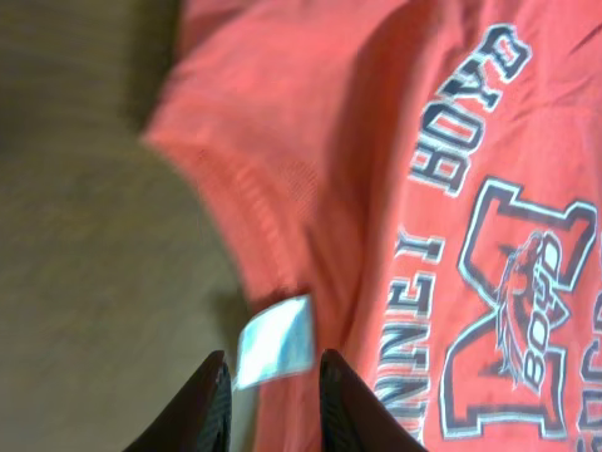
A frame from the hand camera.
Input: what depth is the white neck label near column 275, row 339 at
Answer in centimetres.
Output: That's 16.7 cm.
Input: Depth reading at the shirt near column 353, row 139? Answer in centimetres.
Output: It's about 18.0 cm away.
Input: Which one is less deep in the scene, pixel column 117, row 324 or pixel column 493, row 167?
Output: Pixel column 117, row 324 sits closer.
